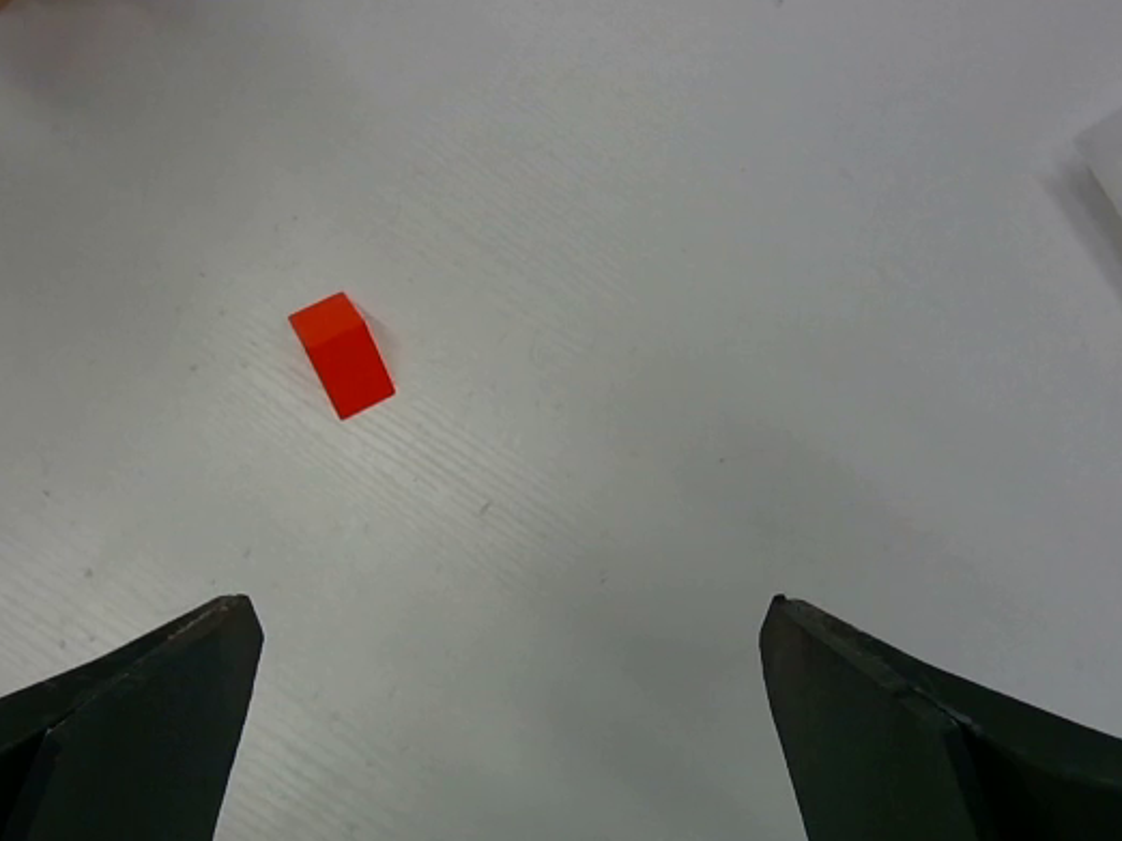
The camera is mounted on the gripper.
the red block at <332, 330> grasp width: 24 millimetres
